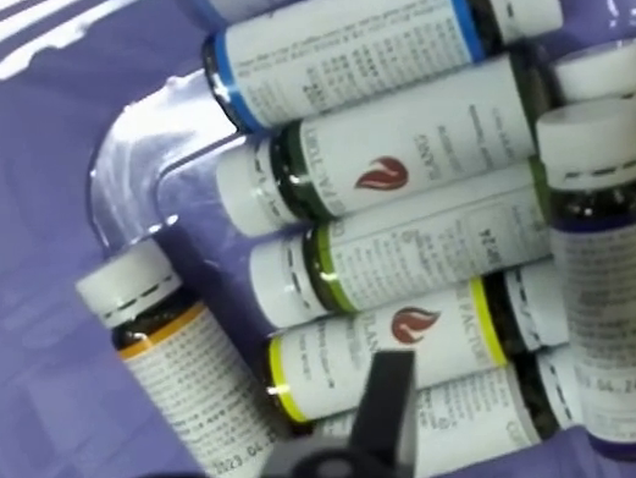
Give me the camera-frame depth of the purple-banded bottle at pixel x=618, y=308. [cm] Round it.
18

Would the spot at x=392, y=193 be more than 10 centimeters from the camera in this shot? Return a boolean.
True

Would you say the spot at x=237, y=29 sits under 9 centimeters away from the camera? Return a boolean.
False

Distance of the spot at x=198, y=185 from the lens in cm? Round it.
24

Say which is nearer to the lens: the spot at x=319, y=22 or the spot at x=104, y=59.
spot at x=319, y=22

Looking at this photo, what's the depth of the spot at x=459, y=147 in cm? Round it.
20

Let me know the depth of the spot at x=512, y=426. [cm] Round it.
22

